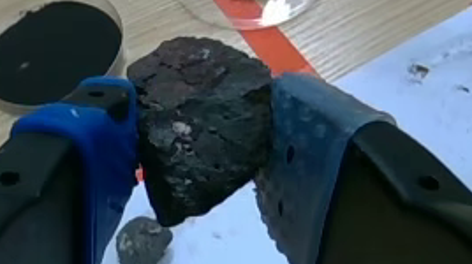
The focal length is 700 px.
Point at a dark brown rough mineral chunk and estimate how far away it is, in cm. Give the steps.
Location: (205, 124)
Edges: (140, 136), (269, 119)
Size in pixels = sqrt((269 - 140)^2 + (136 - 119)^2) = 130 px
True size: about 2.4 cm
Distance from the camera = focal length * true size / size in pixels = 700 * 2.4 / 130 = 12.9 cm
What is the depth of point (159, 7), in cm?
40.4
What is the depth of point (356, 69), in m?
0.36
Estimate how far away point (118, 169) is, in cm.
12.5
